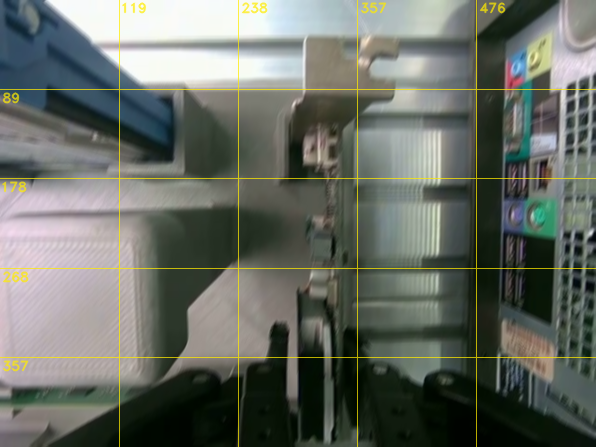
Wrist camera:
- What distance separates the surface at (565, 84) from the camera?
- About 14.4 cm.
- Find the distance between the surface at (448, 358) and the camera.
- About 21.0 cm.
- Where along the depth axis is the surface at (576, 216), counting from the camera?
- About 13.9 cm.
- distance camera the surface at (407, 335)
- About 20.9 cm.
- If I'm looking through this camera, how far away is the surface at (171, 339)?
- About 6.4 cm.
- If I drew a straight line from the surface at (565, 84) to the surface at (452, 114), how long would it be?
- About 6.1 cm.
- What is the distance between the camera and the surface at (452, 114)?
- About 20.1 cm.
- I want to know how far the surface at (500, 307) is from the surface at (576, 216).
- About 6.8 cm.
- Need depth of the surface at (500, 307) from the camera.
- About 18.9 cm.
